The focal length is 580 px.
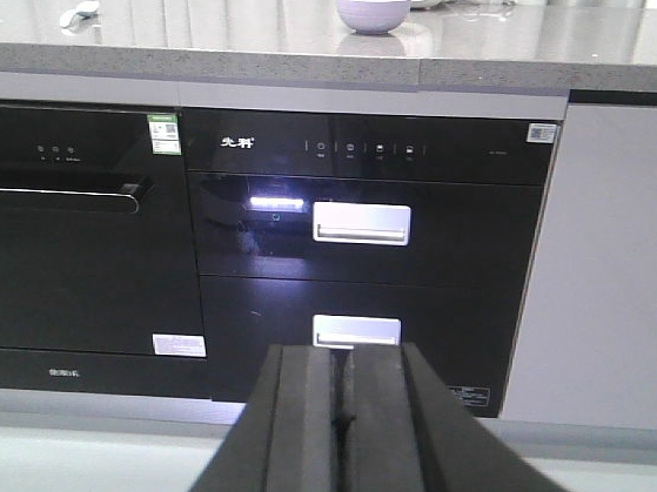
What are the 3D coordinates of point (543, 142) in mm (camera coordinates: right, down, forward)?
(336, -162, 904)

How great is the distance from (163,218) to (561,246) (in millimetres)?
682

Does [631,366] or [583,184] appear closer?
[583,184]

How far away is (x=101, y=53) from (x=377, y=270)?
0.563m

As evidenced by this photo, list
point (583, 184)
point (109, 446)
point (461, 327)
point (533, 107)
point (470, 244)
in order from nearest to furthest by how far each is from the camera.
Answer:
point (533, 107) → point (583, 184) → point (470, 244) → point (461, 327) → point (109, 446)

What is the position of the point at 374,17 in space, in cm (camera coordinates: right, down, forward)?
(7.5, -37.5, 94.2)

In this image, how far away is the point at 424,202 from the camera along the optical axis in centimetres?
96.5

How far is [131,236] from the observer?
102.7 centimetres

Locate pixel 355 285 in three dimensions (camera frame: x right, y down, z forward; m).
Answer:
(0.049, 0.072, 1.055)

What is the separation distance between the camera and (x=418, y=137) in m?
0.911

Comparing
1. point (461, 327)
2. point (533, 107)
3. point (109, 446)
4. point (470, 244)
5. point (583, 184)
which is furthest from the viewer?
point (109, 446)

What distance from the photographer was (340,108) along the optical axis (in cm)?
89.4

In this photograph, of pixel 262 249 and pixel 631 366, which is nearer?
pixel 262 249

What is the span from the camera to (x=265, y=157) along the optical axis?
0.942 m

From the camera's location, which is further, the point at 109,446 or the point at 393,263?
the point at 109,446

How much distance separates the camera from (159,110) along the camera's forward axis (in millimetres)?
910

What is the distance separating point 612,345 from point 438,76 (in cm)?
61.9

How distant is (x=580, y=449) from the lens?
1.232 meters

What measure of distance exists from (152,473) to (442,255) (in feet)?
2.425

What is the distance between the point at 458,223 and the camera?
3.219ft

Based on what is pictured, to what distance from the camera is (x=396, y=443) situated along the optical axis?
3.30 inches

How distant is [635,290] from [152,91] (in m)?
0.882

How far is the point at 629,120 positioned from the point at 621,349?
1.475ft
